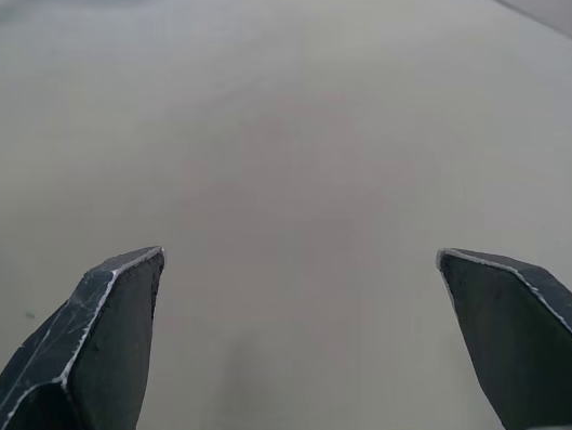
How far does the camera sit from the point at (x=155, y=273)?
The distance between the lens and the point at (x=155, y=273) is 10.0 cm.
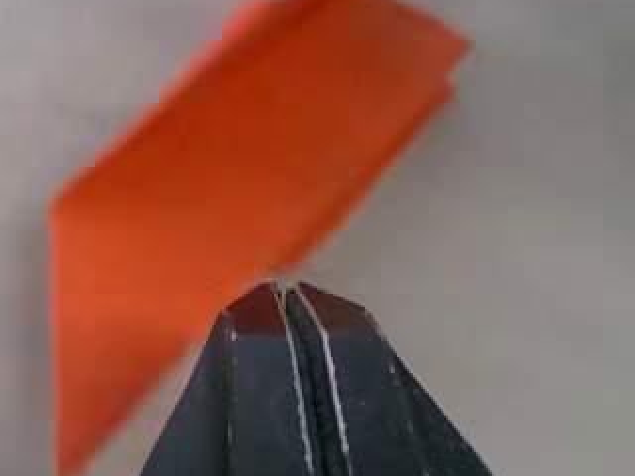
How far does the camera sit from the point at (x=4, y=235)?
The distance between the lens and the point at (x=4, y=235) is 14.6 cm.
